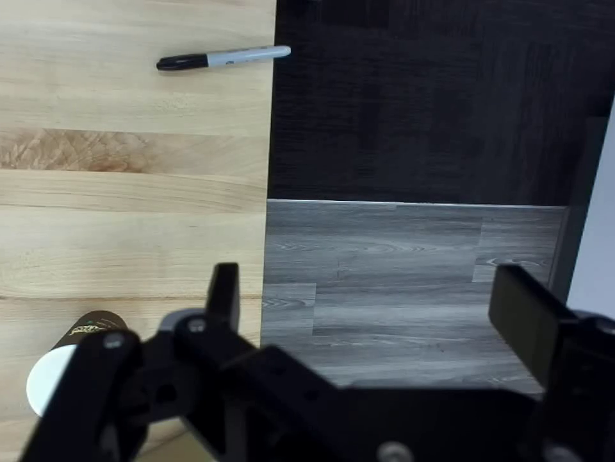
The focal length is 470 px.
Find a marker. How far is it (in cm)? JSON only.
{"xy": [220, 58], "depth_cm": 47.6}
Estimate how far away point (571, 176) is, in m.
1.614
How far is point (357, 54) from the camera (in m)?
1.385
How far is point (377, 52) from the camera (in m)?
1.393
